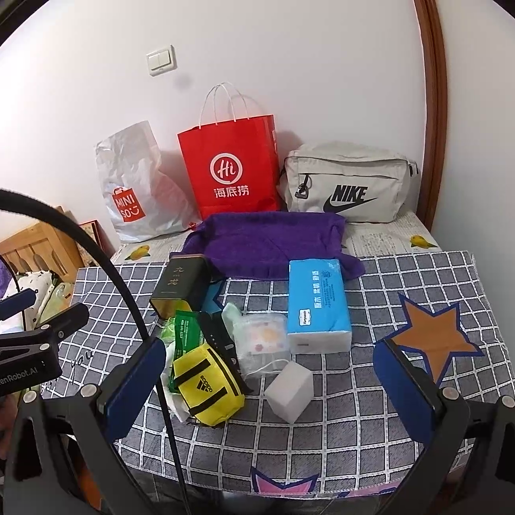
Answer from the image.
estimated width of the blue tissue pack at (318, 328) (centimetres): 8.4
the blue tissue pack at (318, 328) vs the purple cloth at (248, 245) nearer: blue tissue pack
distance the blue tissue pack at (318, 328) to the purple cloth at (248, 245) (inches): 12.3
